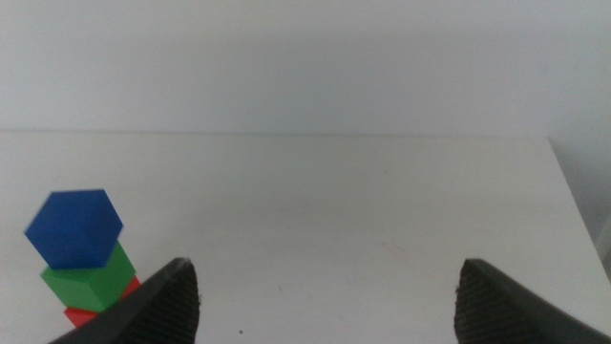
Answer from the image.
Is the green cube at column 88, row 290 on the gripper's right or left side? To bring the tool in line with the green cube at column 88, row 290, nudge it left.
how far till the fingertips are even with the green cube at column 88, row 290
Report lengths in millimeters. The axial distance from the jaws to the green cube at column 88, row 290 is 215 mm.
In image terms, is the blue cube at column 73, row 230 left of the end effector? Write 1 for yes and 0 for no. 1
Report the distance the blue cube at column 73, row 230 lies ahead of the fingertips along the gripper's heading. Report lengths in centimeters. Looking down the gripper's axis, the fingertips are behind the blue cube at column 73, row 230 by 22 cm.
